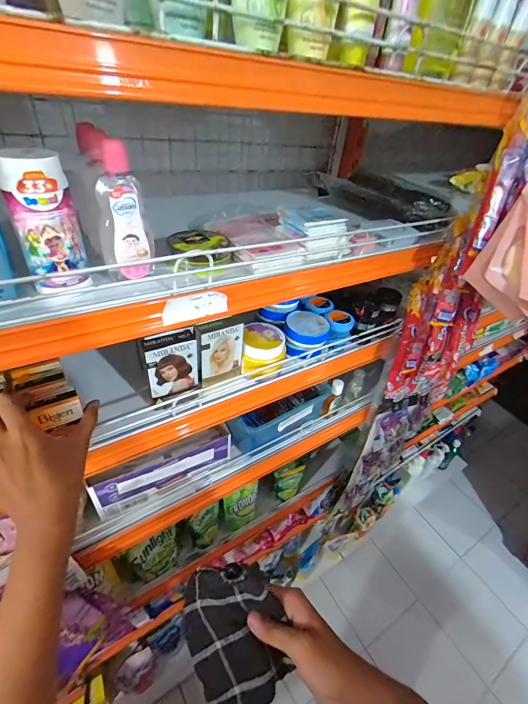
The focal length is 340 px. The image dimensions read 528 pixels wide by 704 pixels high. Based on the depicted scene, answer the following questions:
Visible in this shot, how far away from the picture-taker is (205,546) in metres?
0.816

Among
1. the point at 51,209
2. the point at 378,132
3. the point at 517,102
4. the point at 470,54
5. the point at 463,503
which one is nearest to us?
the point at 51,209

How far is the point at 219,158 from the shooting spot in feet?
2.142

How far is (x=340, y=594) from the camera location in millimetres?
1273

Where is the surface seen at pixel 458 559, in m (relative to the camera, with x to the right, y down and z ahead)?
(0.805, 0.860, 1.399)

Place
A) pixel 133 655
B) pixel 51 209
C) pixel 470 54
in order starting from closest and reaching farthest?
pixel 51 209, pixel 470 54, pixel 133 655

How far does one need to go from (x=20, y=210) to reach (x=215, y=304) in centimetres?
19.2

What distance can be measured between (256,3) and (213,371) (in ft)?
1.275

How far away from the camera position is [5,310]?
31.5 centimetres

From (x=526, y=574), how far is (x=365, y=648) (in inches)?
28.45

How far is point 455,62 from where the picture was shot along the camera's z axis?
38.5 cm

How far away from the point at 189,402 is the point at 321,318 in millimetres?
266

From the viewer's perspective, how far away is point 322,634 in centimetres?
31.5

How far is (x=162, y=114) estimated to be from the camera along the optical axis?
56.9cm

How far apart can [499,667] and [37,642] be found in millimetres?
1554

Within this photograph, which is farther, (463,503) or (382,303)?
(463,503)

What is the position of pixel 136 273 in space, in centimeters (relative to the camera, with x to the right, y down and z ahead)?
(-13.6, -8.3, 35.7)

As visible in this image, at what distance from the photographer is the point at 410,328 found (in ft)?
2.000

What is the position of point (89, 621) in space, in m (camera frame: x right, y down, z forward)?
(-0.234, 0.362, 0.453)

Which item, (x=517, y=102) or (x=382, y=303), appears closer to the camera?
(x=517, y=102)

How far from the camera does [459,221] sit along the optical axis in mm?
528

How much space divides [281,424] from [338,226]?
0.366 metres
